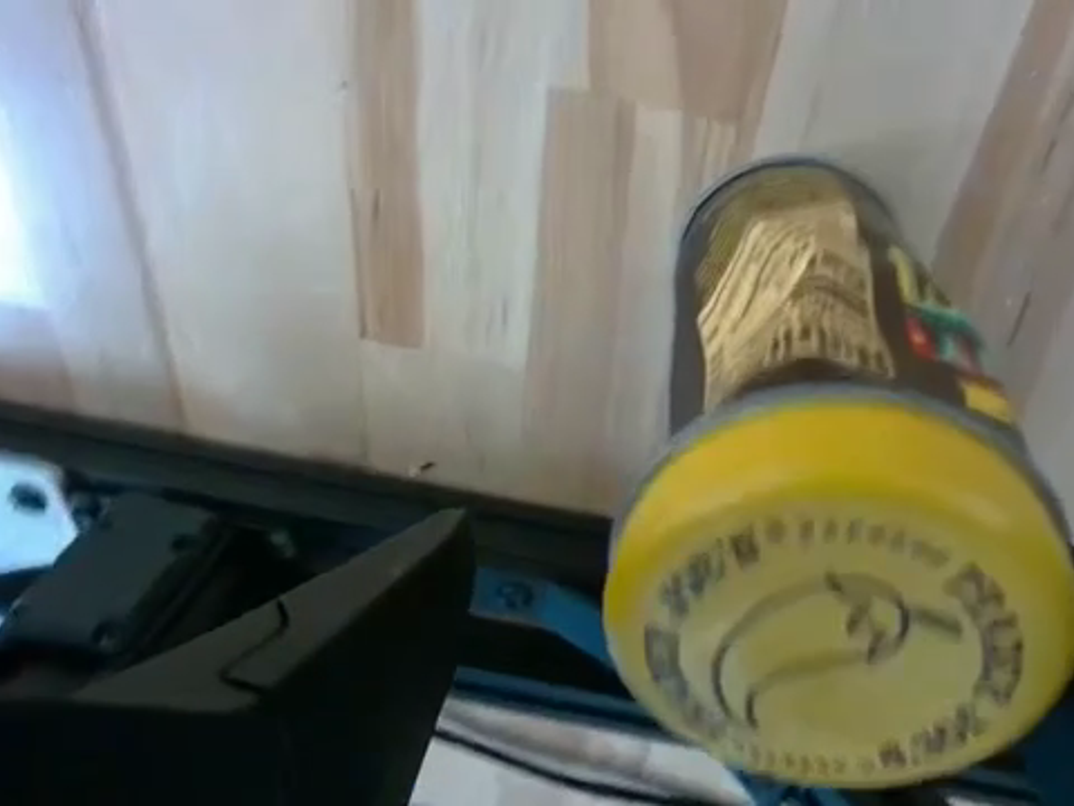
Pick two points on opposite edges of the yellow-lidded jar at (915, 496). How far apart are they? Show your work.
Physical span ≈ 3.8 cm
Endpoints: (675, 442), (1061, 530)
Apparent span = sqrt((1061 - 675)^2 + (530 - 442)^2) = 396 px
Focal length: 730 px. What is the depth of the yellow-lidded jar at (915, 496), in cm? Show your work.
Depth = focal length * physical span / apparent span = 730 * 3.8 / 396 = 7.0 cm
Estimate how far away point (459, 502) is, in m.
0.209
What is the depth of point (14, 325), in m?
0.199
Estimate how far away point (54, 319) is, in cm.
19.6
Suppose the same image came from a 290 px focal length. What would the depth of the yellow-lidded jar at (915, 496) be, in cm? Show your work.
Depth = focal length * physical span / apparent span = 290 * 3.8 / 396 = 2.8 cm
